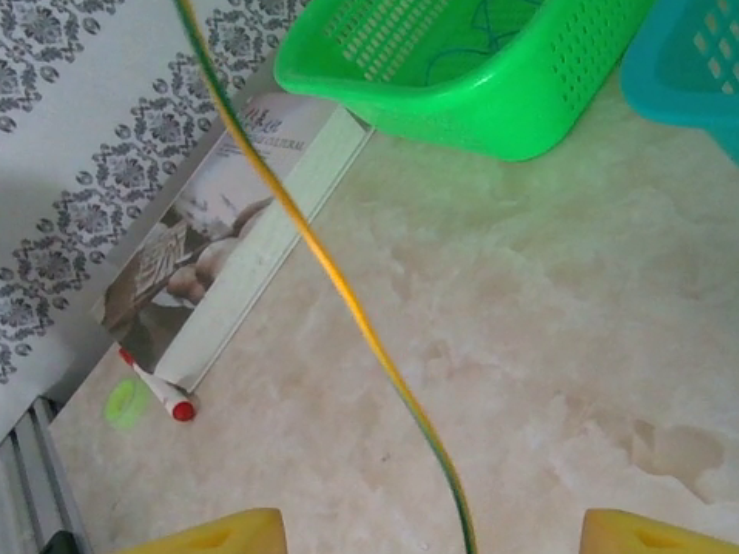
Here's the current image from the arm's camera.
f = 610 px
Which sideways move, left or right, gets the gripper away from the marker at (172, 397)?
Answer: right
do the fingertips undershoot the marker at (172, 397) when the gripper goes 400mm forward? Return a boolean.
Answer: false
